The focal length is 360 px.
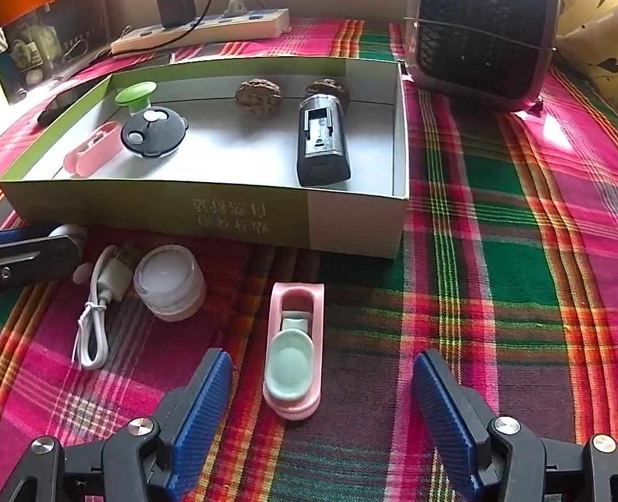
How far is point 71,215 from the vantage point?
0.562 ft

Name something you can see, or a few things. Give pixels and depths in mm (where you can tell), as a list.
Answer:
- coiled white cable (97, 316)
- pink case (294, 351): 105 mm
- round white jar (168, 282): 130 mm
- black charger (174, 3): 373 mm
- worktop (582, 282): 140 mm
- shallow green box (206, 211): 148 mm

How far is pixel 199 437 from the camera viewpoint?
0.079 meters

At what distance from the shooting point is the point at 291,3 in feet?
1.570

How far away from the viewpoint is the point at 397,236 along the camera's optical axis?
14.1 cm

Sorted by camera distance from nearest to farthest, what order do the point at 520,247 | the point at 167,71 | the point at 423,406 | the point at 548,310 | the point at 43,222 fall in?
1. the point at 423,406
2. the point at 548,310
3. the point at 520,247
4. the point at 43,222
5. the point at 167,71

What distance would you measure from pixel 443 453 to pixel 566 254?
0.439 ft

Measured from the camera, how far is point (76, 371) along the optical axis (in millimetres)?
123

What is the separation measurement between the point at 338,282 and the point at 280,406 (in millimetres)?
61

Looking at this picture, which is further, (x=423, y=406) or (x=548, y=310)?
(x=548, y=310)

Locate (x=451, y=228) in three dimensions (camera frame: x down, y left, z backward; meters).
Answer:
(-0.012, -0.070, -0.165)

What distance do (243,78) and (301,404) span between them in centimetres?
23.1

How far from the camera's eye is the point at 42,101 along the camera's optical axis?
352 mm

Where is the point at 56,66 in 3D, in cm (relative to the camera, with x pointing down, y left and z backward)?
(-32.0, 43.4, -43.7)

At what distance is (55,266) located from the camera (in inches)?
5.04

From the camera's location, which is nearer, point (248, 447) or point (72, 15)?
point (248, 447)

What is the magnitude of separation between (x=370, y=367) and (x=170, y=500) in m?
0.084

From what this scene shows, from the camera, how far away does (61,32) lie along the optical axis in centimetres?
41.4
